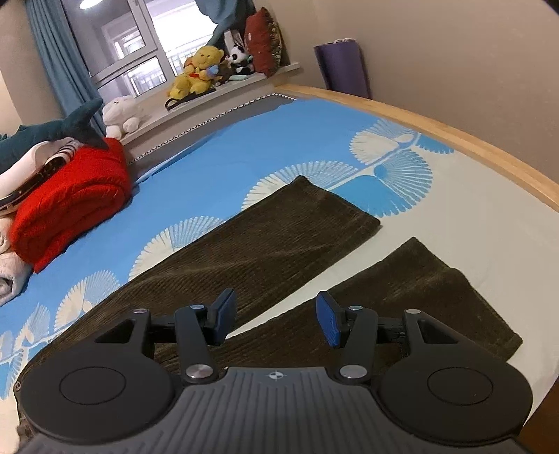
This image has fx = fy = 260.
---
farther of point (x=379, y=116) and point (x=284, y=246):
Point (x=379, y=116)
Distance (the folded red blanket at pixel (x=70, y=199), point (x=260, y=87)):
1.05 metres
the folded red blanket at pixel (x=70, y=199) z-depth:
0.67 metres
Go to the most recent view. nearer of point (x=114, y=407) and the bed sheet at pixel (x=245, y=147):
Point (x=114, y=407)
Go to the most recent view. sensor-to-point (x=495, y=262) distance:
0.29 metres
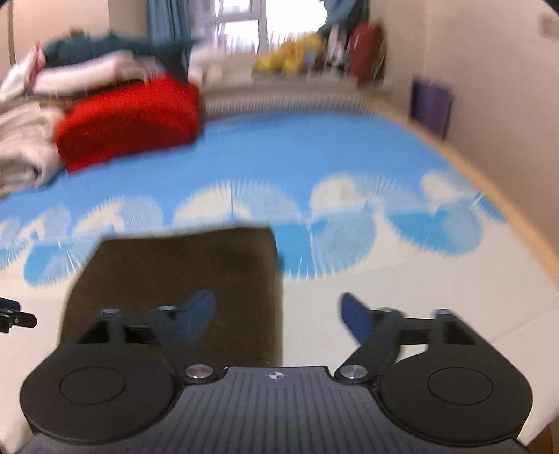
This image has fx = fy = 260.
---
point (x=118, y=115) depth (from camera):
0.70 metres
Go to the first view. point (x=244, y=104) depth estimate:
1.24 metres
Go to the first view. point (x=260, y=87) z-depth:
1.23 metres
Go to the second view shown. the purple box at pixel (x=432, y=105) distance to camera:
0.98 metres
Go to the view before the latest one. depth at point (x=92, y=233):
0.78 metres
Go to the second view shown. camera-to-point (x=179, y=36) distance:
1.38 metres
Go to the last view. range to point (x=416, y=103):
1.04 metres
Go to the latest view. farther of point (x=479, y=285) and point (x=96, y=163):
Point (x=96, y=163)
